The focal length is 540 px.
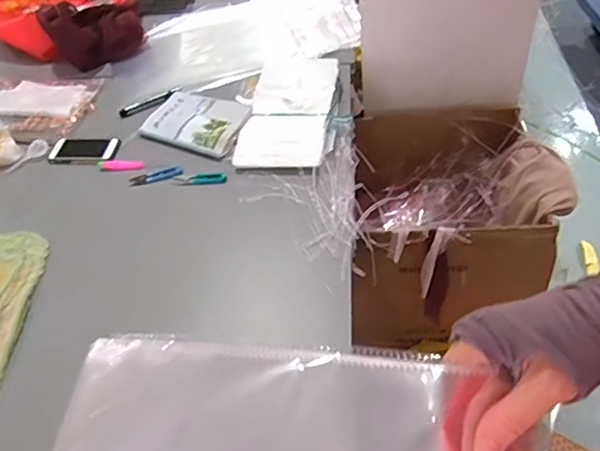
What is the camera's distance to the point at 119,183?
1.02 m

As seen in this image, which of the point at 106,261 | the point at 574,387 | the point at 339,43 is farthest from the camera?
the point at 339,43

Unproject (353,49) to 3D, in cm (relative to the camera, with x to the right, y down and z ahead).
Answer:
(12.1, -39.3, 120.7)

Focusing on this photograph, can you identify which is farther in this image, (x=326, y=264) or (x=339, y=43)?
(x=339, y=43)

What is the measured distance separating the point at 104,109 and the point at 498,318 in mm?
1044

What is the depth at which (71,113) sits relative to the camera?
1.16 metres

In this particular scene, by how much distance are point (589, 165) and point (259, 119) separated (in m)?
1.30

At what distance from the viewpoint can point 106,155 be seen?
41.98 inches

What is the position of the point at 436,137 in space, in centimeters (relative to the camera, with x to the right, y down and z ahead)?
(32.0, -20.8, 126.9)

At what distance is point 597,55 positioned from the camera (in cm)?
216.4

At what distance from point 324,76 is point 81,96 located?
1.745ft

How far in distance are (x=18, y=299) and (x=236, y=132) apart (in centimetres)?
48.8

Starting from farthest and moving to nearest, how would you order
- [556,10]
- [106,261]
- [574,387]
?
[556,10], [106,261], [574,387]

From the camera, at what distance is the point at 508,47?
3.465ft

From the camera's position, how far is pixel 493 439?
1.011 ft

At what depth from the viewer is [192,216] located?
96.7cm

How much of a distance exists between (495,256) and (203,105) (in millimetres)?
660

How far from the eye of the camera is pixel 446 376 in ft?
1.03

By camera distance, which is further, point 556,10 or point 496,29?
point 556,10

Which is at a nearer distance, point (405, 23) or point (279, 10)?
point (405, 23)

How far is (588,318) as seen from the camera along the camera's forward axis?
31.0 cm

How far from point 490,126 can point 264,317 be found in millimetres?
687

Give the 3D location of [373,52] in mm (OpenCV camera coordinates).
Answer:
(152, -357, 1112)
